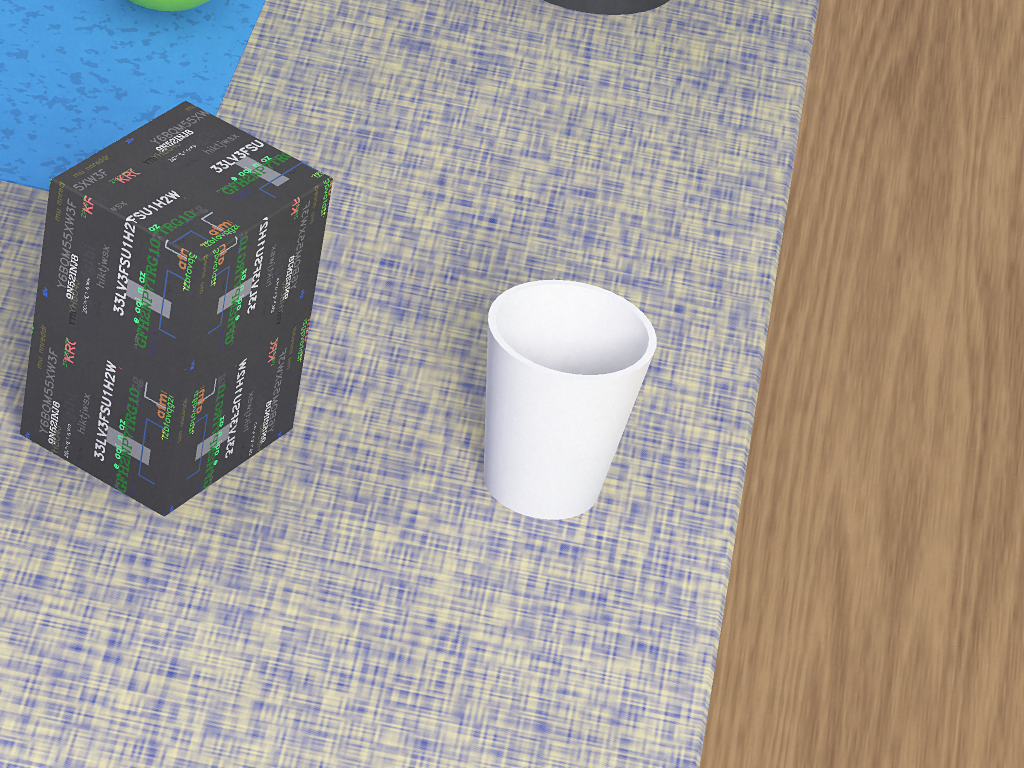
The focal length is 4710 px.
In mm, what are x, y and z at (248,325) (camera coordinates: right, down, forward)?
(-100, -22, 1787)

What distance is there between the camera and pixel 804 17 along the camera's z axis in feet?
7.164

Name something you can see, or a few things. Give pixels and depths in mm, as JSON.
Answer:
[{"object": "box", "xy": [173, 305], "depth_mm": 1750}]

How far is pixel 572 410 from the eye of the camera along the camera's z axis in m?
1.798

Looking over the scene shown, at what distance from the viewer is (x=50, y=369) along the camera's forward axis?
180.3cm

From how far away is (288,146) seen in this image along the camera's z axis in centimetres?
202.5

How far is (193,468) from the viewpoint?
1.802m

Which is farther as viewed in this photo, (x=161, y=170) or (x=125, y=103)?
(x=125, y=103)

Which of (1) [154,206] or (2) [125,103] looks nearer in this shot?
(1) [154,206]

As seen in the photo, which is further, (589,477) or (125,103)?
(125,103)

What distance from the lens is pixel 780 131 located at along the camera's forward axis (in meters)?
2.099

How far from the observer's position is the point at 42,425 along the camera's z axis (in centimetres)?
181.8

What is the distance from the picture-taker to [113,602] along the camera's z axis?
1.754 metres

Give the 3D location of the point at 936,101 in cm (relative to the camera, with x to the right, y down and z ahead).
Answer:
(34.0, -22.7, 378.1)

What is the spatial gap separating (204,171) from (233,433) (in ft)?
0.350

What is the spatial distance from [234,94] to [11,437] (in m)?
0.279

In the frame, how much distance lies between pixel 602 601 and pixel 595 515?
54 mm

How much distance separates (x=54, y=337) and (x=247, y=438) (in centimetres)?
8.9
